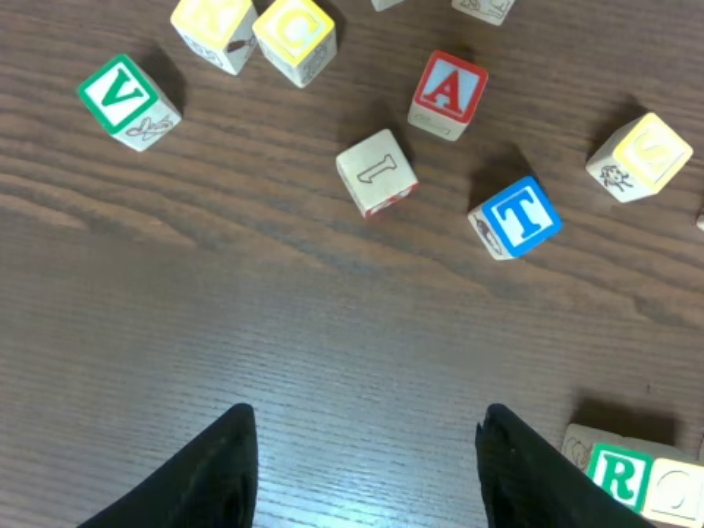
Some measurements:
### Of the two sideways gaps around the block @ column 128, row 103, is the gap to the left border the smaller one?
yes

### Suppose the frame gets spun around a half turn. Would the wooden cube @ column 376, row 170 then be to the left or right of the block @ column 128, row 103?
left

